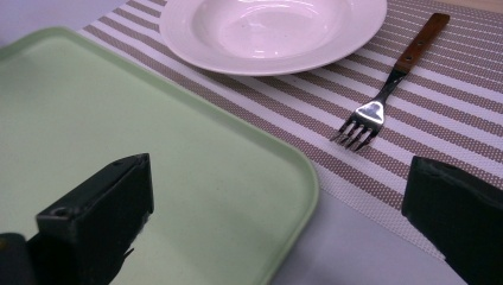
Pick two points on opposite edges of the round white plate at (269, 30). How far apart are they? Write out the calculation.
Physical span ≈ 17.3 cm
Opposite edges: (164, 38), (370, 38)
Span in pixels = 370 - 164 = 206 px
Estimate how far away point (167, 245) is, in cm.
15.7
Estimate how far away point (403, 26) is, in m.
0.260
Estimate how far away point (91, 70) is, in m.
0.267
